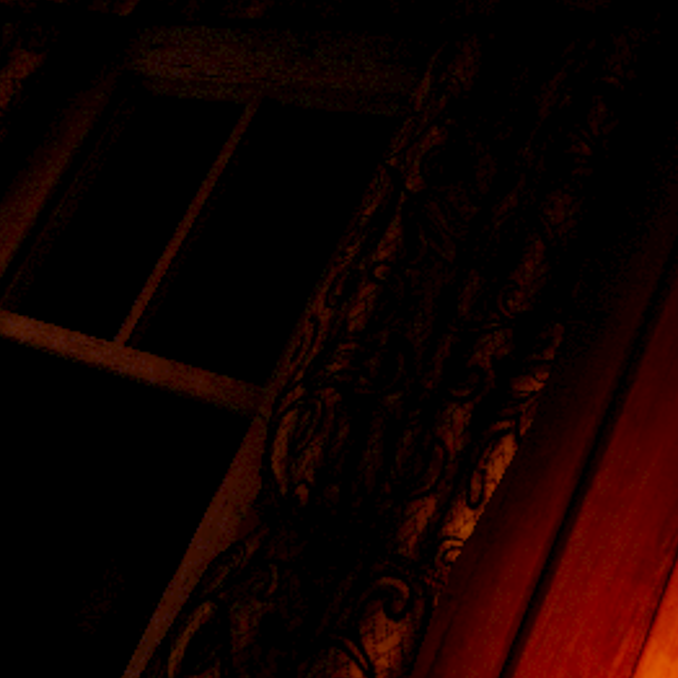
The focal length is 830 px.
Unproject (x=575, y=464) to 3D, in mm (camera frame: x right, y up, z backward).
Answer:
(360, -198, -1239)

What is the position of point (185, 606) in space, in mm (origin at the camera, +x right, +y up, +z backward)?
(-235, -413, -1213)

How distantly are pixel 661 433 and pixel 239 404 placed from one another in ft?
2.46

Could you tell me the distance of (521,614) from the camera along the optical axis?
1.15 metres

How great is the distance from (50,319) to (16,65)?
0.64 metres

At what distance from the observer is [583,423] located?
1270mm

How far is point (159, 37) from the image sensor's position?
7.17ft

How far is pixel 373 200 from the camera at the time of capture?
58.2 inches

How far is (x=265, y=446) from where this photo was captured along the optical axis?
1.31m

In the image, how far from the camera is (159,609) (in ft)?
4.47

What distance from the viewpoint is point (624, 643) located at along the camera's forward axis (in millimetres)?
1075

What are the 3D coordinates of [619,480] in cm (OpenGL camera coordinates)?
(42, -22, -120)

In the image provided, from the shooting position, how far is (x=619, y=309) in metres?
1.35

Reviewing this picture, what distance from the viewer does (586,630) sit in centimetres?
110
